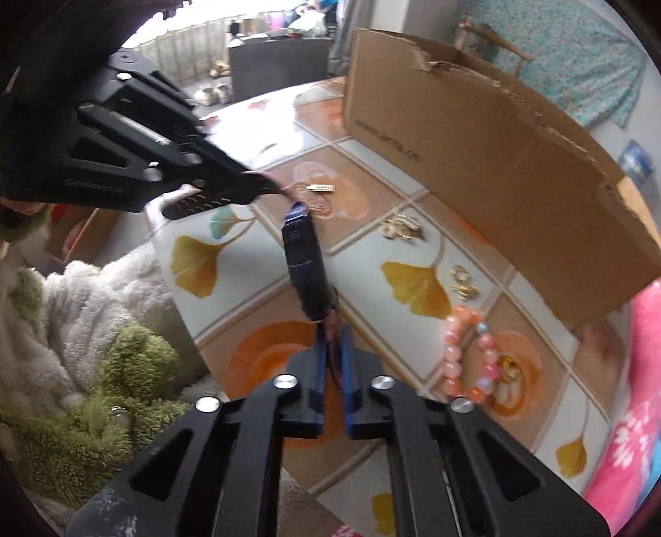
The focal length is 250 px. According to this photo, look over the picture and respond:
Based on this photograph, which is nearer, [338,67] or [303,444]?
[303,444]

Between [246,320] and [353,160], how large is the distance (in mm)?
165

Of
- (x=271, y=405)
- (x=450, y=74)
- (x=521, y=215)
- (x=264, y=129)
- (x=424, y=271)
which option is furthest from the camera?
(x=264, y=129)

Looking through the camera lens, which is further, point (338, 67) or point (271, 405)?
point (338, 67)

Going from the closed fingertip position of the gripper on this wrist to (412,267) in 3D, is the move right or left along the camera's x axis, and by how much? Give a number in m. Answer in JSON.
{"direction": "right", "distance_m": 0.048}

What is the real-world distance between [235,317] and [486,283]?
169 mm

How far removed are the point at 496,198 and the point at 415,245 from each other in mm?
66

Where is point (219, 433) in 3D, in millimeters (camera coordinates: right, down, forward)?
(-35, 49, 58)

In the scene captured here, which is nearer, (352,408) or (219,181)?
(352,408)

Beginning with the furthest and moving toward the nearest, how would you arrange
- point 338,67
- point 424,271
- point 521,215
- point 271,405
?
point 338,67 > point 424,271 > point 521,215 > point 271,405

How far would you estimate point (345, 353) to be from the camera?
0.101m

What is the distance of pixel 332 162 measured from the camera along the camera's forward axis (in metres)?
0.210

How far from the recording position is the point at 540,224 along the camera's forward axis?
0.374ft

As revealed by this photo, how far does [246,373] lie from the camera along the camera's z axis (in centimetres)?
11.9

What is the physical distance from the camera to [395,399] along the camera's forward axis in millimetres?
72

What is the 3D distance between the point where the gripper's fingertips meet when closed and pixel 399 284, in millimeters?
53

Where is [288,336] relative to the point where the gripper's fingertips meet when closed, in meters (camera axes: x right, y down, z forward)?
(-0.028, -0.001, 0.003)

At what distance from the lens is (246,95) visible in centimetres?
115.7

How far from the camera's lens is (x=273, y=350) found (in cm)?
12.8

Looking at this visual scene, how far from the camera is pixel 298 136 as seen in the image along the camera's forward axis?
229 mm

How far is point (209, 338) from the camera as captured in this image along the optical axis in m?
0.126

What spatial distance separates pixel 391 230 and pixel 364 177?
59 mm

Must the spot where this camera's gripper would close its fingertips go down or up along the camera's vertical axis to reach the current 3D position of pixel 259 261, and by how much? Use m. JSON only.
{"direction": "up", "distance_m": 0.042}

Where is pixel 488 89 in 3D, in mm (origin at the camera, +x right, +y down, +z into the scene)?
(81, -97, 91)

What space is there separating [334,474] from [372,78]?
0.247m

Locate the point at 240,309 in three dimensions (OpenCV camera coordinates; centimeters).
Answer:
(-5.6, 2.2, 13.7)

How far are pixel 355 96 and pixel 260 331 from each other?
185mm
